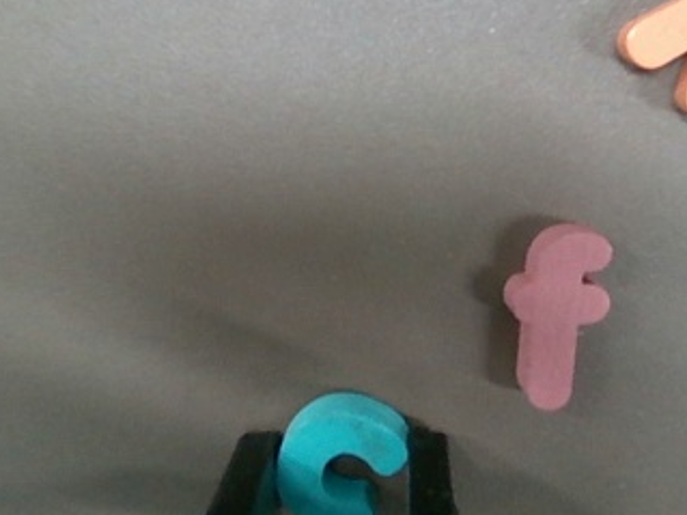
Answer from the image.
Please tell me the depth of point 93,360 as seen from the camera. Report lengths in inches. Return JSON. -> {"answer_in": 6.2}
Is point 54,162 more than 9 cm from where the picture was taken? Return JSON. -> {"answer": true}
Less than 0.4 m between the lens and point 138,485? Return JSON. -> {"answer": true}
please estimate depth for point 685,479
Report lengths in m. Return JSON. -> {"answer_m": 0.163}
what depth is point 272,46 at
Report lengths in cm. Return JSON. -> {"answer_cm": 14.3}
